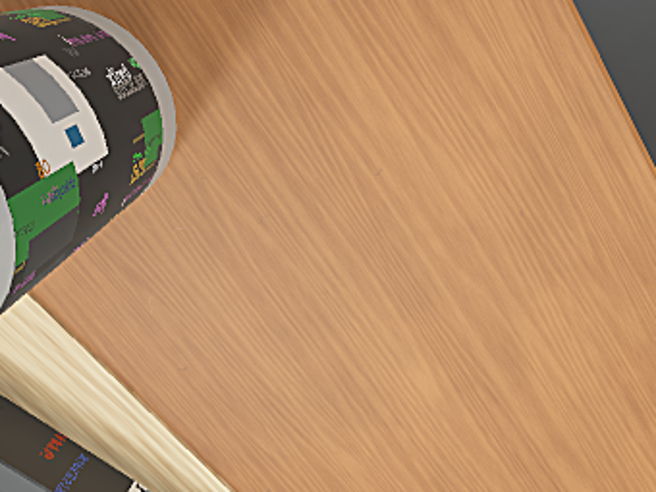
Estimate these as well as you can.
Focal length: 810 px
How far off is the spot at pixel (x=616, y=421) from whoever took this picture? The depth is 311 mm.
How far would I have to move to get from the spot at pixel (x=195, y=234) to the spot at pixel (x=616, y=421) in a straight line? I'd say 180 mm.
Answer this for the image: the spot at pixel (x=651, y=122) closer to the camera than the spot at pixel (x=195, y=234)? No.
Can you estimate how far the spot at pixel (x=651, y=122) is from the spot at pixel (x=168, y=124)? My estimate is 802 mm.
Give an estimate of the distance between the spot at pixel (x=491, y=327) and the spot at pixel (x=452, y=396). Just about 34 mm.
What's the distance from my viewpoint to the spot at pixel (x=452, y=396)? 316 mm, roughly.
